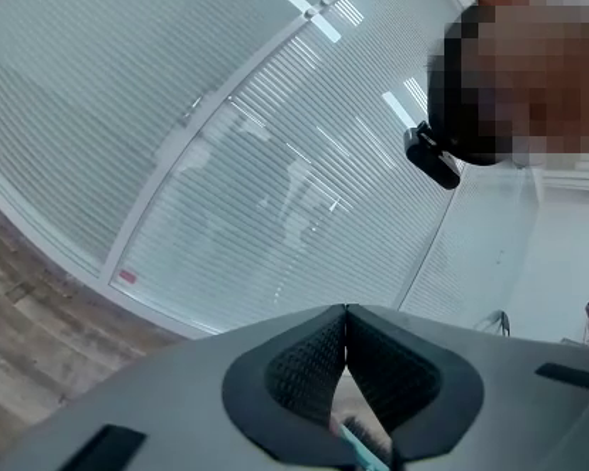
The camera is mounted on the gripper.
ok so the point at (203, 206) and the point at (513, 321), which one is further away from the camera in this shot Answer: the point at (513, 321)
Please compute the straight-line distance between the point at (288, 268) and the point at (212, 295). Measure in mm. No need to be exact. Say it as you would aloud. Answer: two hundred fifty-one millimetres
How far is the glazed wall near (215, 152) from me, looking through this camera, in mm? No need to be exact. Say it as you would aloud. Answer: five hundred sixty-five millimetres
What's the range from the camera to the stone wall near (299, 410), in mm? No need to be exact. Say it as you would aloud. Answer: not visible
